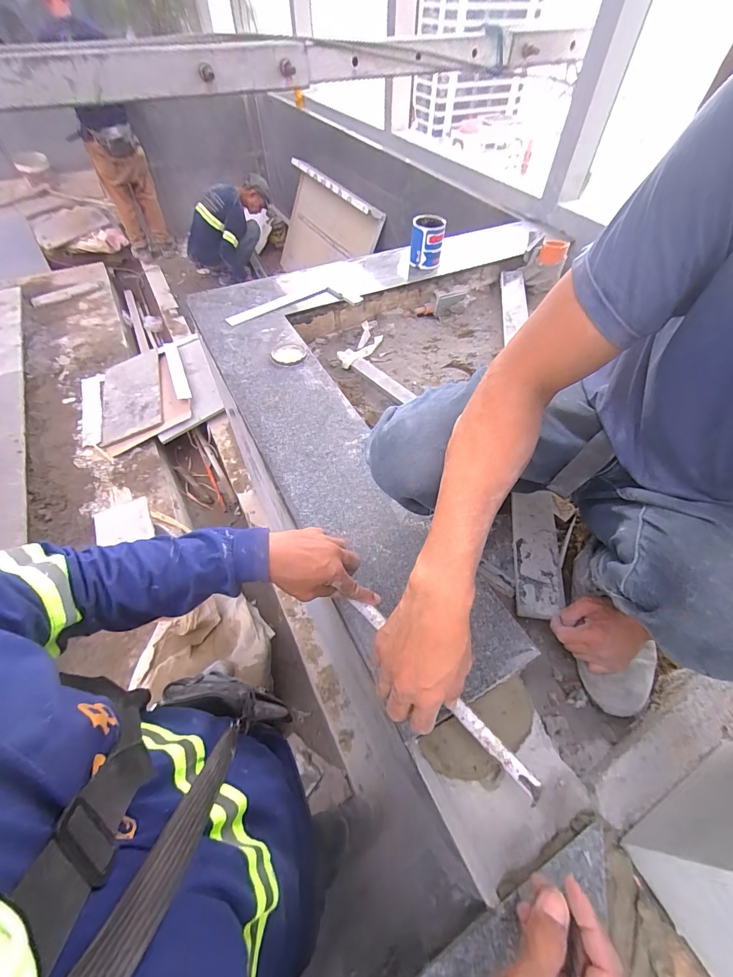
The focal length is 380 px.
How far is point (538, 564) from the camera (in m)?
0.708
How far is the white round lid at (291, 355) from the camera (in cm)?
95.3
